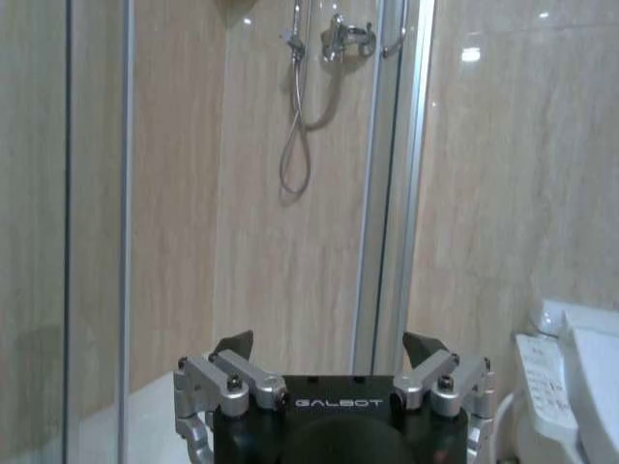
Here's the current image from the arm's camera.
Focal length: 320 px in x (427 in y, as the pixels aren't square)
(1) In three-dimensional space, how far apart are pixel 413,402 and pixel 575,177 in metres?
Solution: approx. 1.007 meters
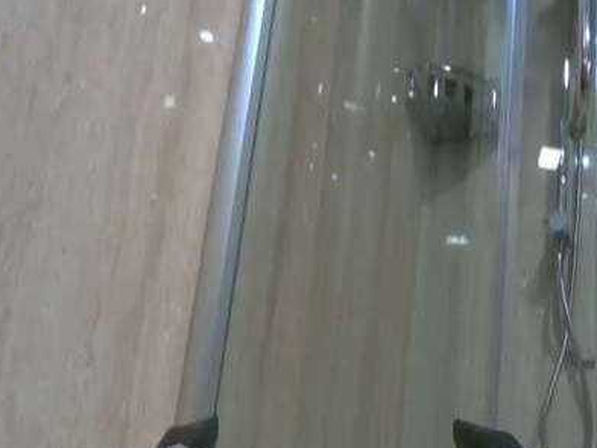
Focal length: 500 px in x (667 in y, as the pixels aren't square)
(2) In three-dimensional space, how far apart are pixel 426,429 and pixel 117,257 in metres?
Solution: approx. 0.774 meters
